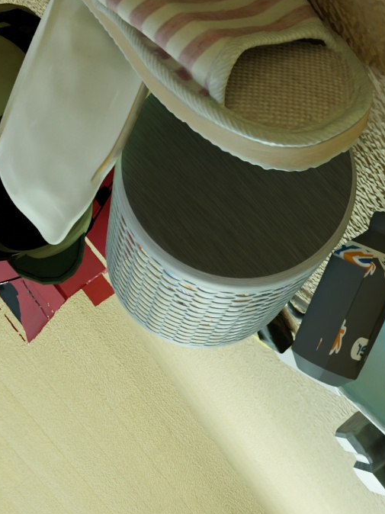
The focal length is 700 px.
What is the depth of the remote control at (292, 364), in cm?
84.3
